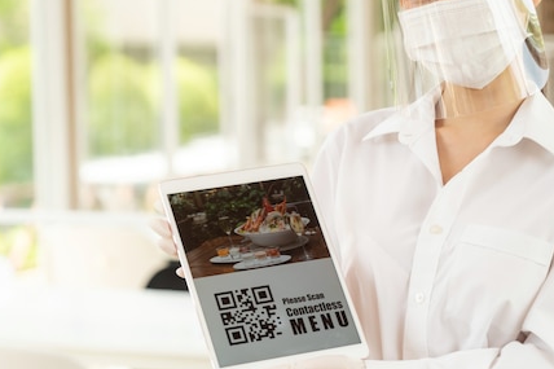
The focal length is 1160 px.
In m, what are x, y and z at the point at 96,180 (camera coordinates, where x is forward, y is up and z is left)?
(4.91, 0.02, 0.76)

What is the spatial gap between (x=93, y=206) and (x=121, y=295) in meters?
2.21

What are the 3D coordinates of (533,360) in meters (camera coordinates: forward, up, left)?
(1.18, -0.18, -0.26)

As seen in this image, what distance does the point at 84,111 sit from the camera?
4.97 m

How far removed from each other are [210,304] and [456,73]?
1.18 ft

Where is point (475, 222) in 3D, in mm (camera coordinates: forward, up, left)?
(1254, -41, -214)

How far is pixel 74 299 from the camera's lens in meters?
2.74

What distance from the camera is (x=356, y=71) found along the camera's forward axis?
20.4 feet

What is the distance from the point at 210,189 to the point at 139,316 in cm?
131

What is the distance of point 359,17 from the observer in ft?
20.0

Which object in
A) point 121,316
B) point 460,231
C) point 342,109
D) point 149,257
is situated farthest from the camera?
point 342,109

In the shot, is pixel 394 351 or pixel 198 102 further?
pixel 198 102

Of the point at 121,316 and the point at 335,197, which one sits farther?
the point at 121,316

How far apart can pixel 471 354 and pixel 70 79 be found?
12.9 ft

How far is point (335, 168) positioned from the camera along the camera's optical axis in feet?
4.64

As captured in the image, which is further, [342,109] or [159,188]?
[342,109]

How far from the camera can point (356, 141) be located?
54.7 inches

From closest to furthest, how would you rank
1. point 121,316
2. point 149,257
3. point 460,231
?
1. point 460,231
2. point 121,316
3. point 149,257

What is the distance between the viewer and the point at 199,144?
508cm

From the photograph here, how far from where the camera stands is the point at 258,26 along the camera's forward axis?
5.28 metres

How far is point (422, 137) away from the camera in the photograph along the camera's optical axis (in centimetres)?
133

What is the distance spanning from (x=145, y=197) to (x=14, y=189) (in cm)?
52

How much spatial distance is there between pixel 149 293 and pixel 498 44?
66.6 inches
